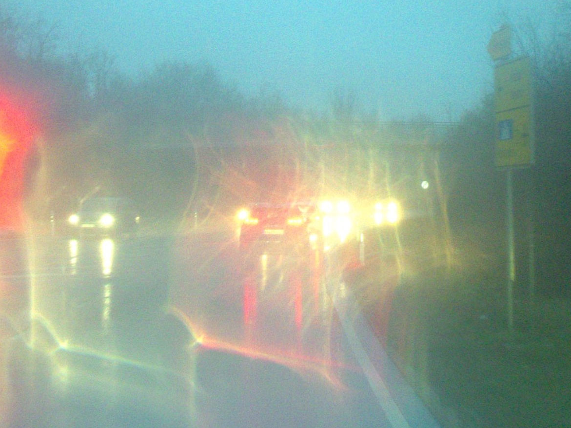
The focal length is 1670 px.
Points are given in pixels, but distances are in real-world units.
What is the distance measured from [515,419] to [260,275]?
29.6 metres

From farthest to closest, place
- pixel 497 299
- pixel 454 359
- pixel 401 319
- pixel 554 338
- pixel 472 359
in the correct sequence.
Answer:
pixel 497 299, pixel 401 319, pixel 554 338, pixel 454 359, pixel 472 359

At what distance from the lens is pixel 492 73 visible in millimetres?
19615

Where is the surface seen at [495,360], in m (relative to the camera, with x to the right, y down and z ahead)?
(2.11, 1.46, 16.79)

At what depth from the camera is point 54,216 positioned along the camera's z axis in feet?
228

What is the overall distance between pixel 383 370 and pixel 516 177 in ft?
15.5

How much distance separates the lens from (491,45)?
64.5 feet

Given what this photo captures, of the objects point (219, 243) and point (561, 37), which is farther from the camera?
point (219, 243)

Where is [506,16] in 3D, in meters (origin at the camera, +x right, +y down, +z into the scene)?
(2.59, -2.30, 19.69)

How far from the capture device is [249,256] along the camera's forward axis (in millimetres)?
41737

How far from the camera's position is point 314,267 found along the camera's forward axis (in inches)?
1637

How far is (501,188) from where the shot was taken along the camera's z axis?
1945cm

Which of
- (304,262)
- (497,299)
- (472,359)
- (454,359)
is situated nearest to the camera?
(472,359)

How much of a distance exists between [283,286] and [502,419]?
96.1 feet

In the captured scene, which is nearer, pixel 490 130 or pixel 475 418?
pixel 475 418

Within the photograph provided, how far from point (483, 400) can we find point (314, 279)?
28.1m

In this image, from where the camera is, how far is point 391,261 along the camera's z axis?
4283 centimetres

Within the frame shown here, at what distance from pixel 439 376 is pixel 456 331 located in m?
4.43

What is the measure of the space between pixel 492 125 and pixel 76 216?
5159 cm

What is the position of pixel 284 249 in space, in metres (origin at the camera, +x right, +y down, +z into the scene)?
(-0.04, 0.87, 41.63)

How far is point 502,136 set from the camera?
19802 mm

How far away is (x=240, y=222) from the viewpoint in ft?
137

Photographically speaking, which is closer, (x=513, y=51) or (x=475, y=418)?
(x=475, y=418)
